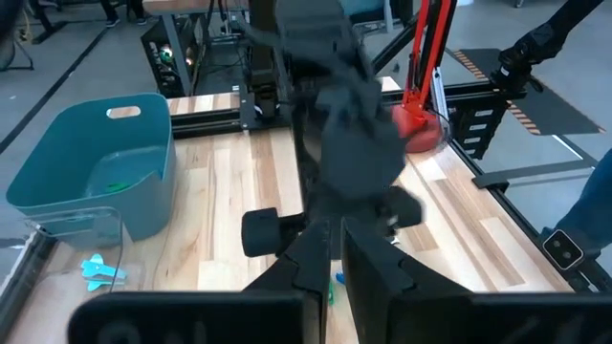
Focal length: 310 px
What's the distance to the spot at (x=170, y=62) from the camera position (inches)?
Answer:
88.3in
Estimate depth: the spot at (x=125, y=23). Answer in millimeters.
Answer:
3934mm
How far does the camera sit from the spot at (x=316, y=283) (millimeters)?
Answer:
62mm
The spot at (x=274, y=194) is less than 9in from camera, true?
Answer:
no
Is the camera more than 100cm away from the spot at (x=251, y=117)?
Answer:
no
